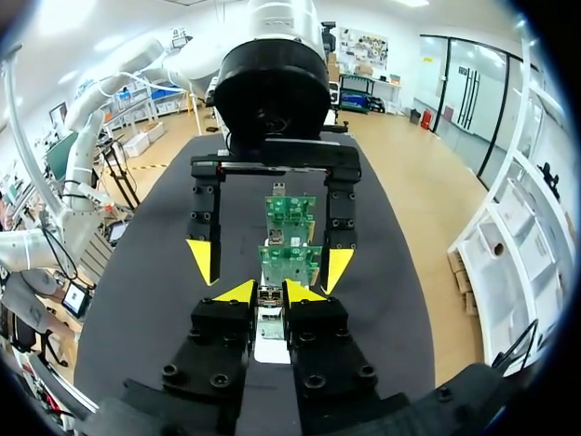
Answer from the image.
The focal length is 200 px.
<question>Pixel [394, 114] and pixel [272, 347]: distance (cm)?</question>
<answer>around 473.0 cm</answer>
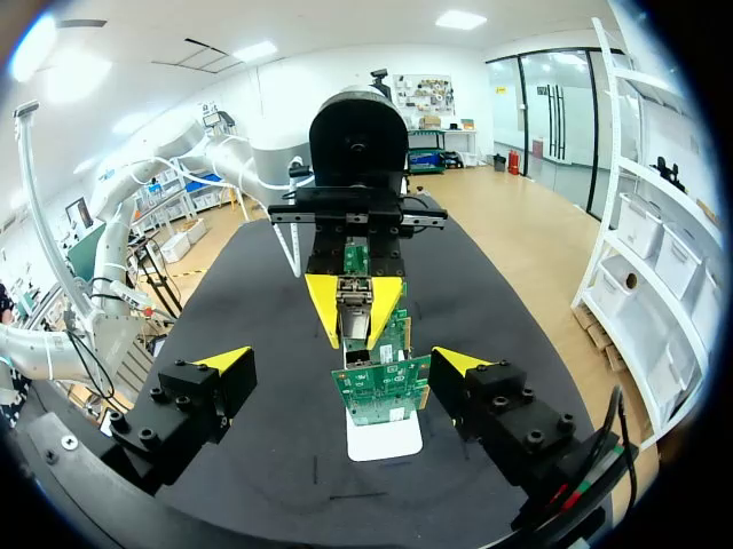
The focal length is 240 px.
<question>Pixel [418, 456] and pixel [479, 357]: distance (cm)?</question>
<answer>around 15.3 cm</answer>
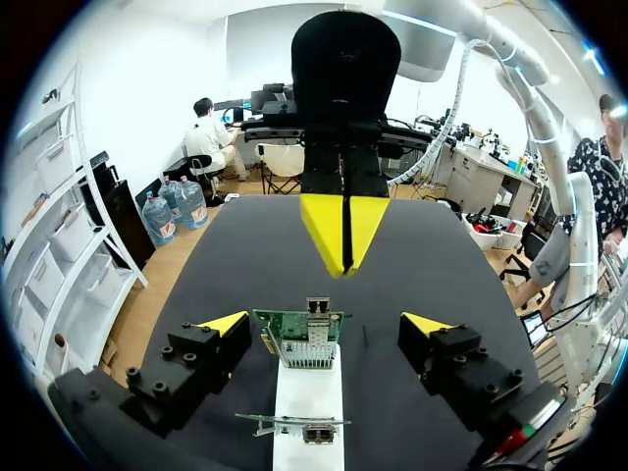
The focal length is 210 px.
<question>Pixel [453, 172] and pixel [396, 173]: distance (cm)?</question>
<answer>around 60.0 cm</answer>
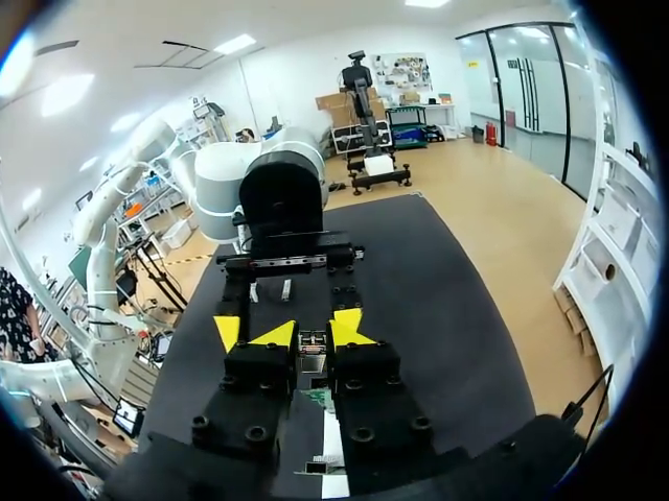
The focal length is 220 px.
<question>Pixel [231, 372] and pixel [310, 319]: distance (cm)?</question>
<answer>around 32.5 cm</answer>
